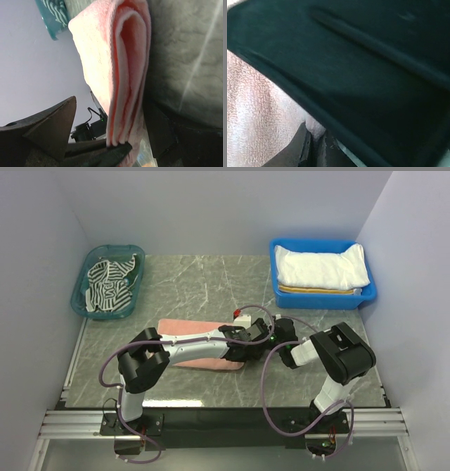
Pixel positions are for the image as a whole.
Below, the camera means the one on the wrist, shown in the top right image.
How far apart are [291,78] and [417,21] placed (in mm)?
38

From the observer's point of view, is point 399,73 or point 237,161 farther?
point 237,161

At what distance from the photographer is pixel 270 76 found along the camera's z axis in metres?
0.083

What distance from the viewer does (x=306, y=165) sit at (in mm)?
88

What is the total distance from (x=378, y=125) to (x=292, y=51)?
0.108 ft

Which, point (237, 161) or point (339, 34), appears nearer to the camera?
point (339, 34)

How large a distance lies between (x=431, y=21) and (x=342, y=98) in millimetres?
30

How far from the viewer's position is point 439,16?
0.066m

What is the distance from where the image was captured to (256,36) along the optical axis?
8.5cm

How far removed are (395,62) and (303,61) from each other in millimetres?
27

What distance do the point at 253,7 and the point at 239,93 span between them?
100 millimetres

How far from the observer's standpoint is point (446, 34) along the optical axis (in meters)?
0.065

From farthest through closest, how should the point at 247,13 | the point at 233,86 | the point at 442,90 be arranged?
the point at 233,86
the point at 247,13
the point at 442,90

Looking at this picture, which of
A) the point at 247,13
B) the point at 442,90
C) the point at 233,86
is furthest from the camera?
the point at 233,86

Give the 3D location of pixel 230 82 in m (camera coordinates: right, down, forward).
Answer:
(-0.069, -0.001, 0.170)

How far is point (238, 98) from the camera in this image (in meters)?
0.174

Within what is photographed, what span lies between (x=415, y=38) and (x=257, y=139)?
147mm

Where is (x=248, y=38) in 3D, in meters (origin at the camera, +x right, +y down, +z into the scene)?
(-0.029, -0.014, 0.086)

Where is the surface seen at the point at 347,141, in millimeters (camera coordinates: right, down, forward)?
(2, 14, 67)

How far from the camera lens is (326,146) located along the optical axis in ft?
0.349

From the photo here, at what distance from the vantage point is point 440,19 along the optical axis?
65 millimetres

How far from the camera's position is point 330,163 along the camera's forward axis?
89mm
